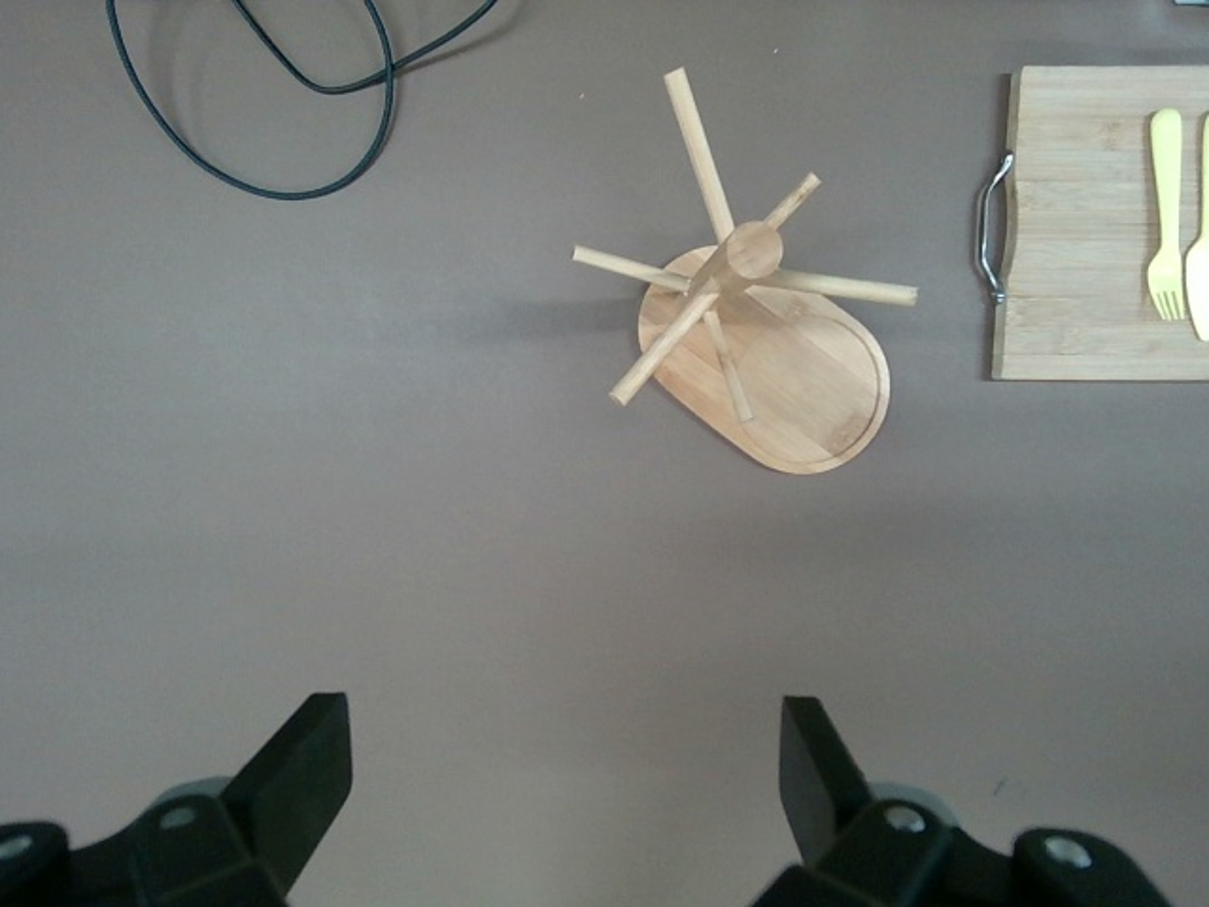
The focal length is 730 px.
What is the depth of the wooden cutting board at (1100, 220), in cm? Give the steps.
Real span: about 23.6 cm
Edge pixels: (1100, 68), (1100, 378)
Span in pixels = 378 - 68 = 310 px
Depth = focal length * real span / span in pixels = 730 * 23.6 / 310 = 55.6 cm
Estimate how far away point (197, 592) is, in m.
0.623
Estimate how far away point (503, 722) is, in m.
0.636
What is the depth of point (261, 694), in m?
0.634
